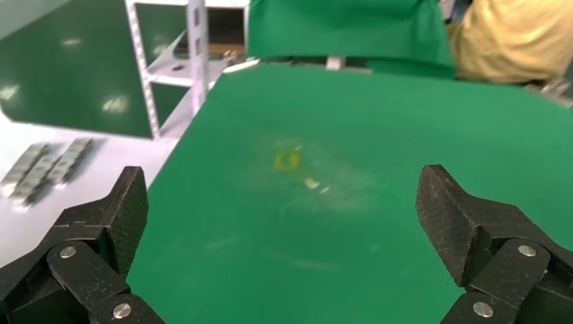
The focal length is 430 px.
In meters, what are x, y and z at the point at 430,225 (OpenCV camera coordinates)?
(0.049, 0.021, 0.151)

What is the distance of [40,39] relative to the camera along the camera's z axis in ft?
9.092

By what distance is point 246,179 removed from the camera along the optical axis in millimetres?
546

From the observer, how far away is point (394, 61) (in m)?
1.375

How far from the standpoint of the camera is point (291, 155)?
0.590m

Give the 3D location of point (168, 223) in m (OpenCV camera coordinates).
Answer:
(-0.136, 0.070, 0.481)

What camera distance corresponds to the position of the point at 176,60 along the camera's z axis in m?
1.727

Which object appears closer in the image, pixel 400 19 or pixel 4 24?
pixel 4 24

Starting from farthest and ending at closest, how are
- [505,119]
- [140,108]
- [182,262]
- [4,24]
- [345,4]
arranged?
[140,108] > [345,4] > [505,119] > [182,262] > [4,24]

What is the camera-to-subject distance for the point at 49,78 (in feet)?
7.797

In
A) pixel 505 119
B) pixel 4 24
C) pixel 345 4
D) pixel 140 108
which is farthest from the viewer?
pixel 140 108

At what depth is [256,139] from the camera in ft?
2.015

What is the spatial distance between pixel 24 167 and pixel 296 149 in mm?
446

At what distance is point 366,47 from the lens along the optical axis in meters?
1.343

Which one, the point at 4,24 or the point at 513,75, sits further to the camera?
the point at 513,75

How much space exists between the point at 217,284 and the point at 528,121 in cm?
54.5

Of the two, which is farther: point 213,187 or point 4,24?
point 213,187

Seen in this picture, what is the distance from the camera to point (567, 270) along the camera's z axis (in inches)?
4.21

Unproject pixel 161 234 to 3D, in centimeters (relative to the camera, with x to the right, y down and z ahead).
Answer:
(-14.0, 8.0, 46.9)

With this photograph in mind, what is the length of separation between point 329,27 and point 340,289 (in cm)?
103.4

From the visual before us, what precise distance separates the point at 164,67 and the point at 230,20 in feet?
1.173

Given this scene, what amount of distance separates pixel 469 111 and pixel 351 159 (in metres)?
0.243

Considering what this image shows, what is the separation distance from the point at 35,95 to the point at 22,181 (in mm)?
1896
